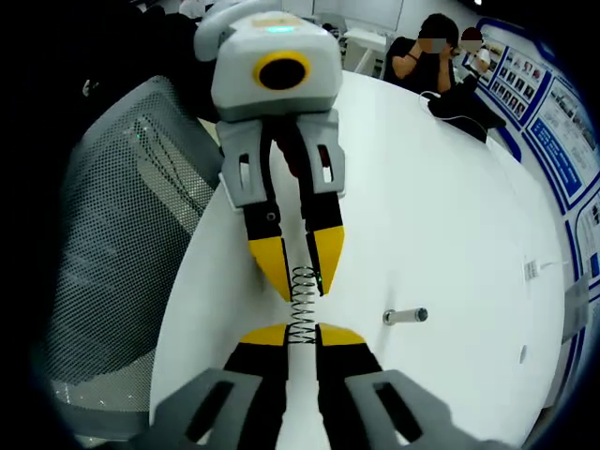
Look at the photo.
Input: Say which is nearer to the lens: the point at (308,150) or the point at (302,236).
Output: The point at (308,150)
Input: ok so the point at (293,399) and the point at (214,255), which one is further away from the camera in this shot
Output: The point at (214,255)
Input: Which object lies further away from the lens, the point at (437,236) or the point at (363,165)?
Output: The point at (363,165)
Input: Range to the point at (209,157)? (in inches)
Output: 9 in
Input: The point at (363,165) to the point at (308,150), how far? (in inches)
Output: 7 in
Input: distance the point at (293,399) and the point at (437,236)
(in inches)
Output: 10 in
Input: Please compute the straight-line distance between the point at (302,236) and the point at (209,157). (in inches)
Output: 6 in
